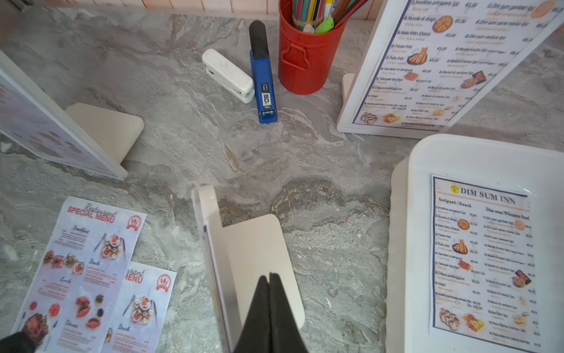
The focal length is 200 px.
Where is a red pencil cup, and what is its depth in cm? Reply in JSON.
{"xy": [308, 50], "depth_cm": 27.3}
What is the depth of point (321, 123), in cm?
34.9
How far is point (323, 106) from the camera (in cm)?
35.8
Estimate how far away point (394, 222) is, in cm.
26.9
